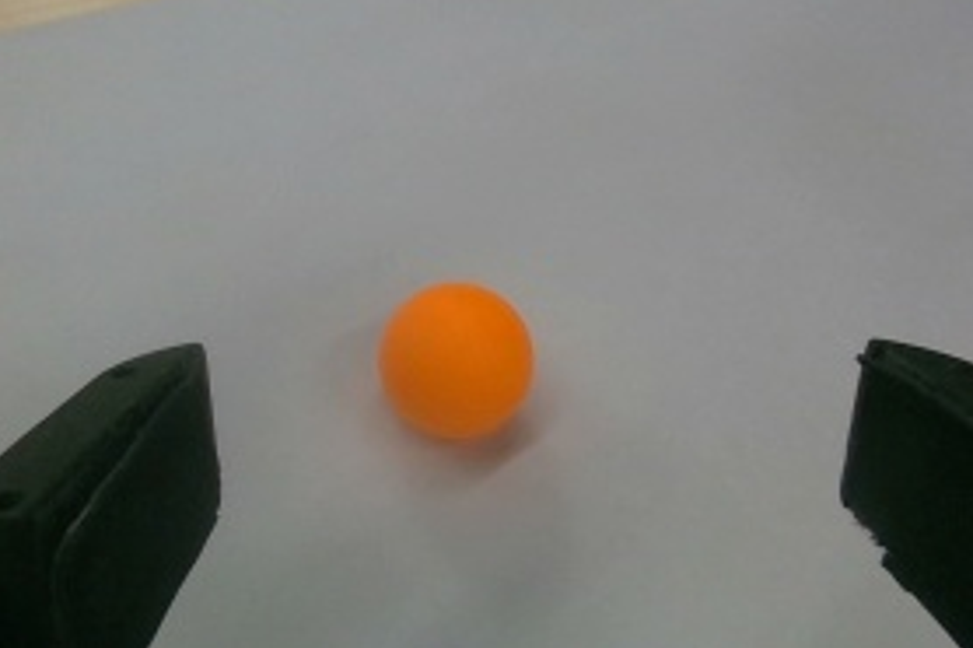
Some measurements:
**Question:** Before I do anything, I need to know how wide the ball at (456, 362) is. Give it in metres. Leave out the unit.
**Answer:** 0.038

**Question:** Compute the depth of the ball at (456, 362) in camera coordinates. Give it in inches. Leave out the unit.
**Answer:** 7.1

